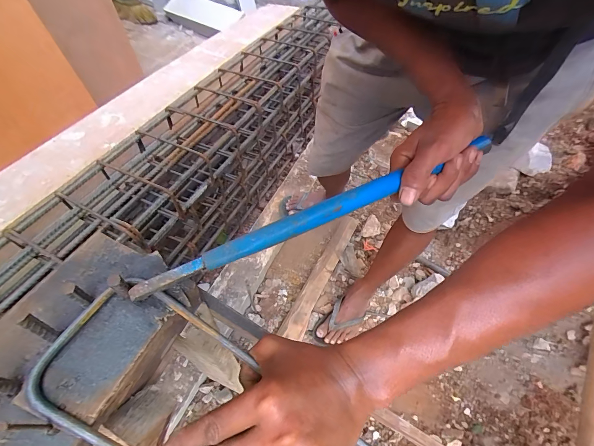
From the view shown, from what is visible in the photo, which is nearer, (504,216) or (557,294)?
(557,294)

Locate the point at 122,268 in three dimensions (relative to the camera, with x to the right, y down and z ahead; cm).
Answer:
(-17.1, 4.5, 29.5)

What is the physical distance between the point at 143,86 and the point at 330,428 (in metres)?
1.189

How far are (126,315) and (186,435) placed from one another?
0.112 metres

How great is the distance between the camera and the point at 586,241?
0.695 feet

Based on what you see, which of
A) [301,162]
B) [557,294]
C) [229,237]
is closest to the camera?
[557,294]

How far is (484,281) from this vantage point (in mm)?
236

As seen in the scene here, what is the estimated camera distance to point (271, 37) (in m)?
1.286

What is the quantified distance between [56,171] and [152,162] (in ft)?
0.755

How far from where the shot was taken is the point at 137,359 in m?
0.258

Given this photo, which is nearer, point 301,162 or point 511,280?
point 511,280

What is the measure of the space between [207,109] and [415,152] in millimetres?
878

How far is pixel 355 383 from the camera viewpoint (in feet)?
0.809

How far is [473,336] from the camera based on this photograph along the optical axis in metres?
0.233

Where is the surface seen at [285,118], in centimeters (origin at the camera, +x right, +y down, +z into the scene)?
(-4.6, -41.4, 119.8)

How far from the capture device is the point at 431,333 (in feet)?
0.783

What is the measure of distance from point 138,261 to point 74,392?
0.116 m

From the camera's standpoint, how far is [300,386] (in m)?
0.227

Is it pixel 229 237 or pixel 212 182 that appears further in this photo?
pixel 229 237

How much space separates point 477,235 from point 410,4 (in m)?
1.149

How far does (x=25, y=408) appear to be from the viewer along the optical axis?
8.98 inches

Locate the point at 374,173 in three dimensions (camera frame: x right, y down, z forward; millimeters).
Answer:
(377, -241, 1471)

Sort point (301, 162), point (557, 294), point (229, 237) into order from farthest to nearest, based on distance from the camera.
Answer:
point (301, 162) → point (229, 237) → point (557, 294)
